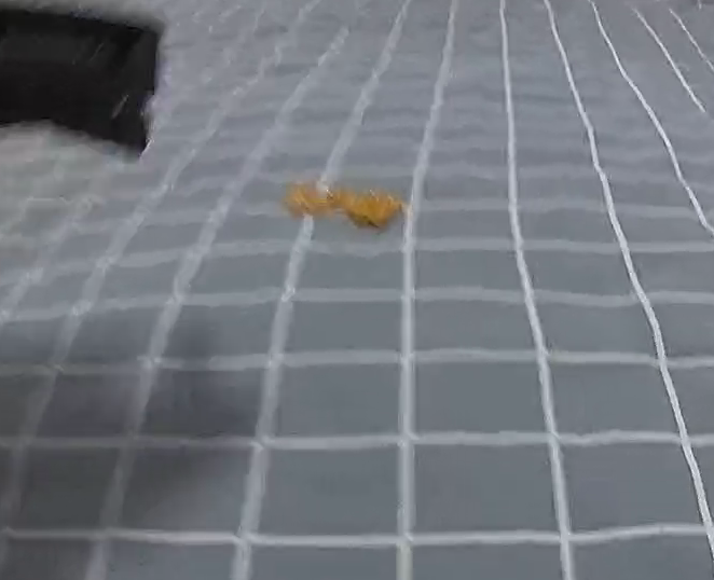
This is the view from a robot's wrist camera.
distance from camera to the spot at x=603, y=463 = 0.20 m
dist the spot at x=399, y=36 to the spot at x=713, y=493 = 0.50 m
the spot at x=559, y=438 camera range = 0.21 m
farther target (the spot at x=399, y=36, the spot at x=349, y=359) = the spot at x=399, y=36
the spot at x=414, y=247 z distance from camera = 0.30 m
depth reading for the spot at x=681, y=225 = 0.30 m
